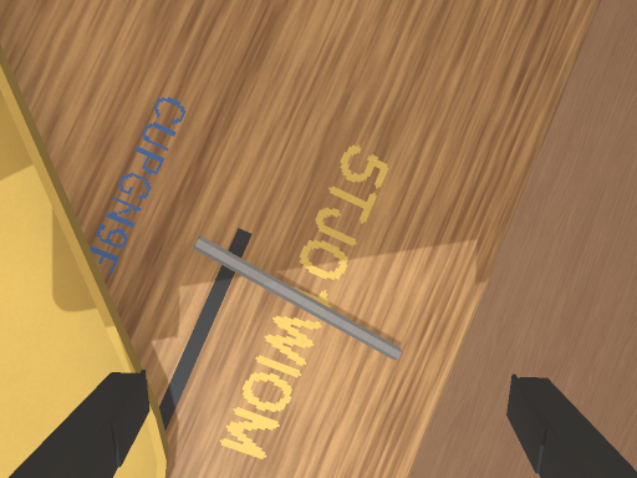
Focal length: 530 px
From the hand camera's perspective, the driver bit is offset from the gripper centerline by 0.01 metres up.
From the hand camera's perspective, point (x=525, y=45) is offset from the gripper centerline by 0.08 metres up.
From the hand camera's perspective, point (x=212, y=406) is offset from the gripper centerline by 0.02 metres down.
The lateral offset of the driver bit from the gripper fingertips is 0.01 metres to the left.
